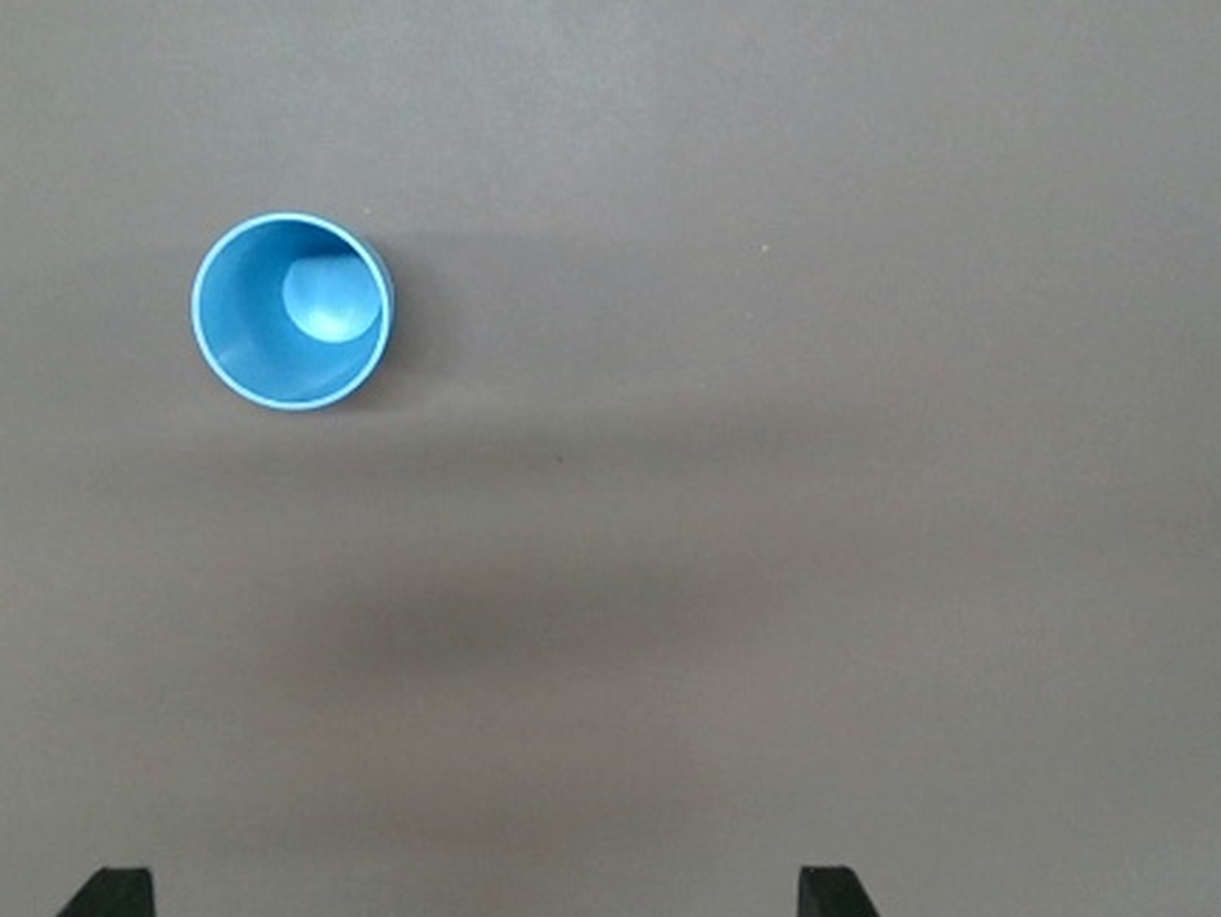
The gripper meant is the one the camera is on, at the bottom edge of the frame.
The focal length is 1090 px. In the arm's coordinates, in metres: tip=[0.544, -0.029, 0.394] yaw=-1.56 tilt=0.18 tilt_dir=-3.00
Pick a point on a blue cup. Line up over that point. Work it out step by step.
Blue cup: at (293, 299)
Where the gripper would land: (508, 389)
Error right in the image ~ -0.104 m
Error up in the image ~ 0.048 m
Image right, in the arm's axes = (cos(yaw), sin(yaw)) = (cos(-1.56), sin(-1.56)) = (0.011, -1.000)
Image up, in the arm's axes = (-sin(yaw), cos(yaw)) = (1.000, 0.011)
Move = error right * image right + error up * image up = -0.104 * (0.011, -1.000) + 0.048 * (1.000, 0.011) = (0.047, 0.105) m
New position = tip + move = (0.544, -0.029) + (0.047, 0.105) = (0.591, 0.076) m
Distance to move = sqrt(0.047**2 + 0.105**2) = 0.115 m
Already lined up (within 0.02 m)? 0.115 >= 0.02, so no
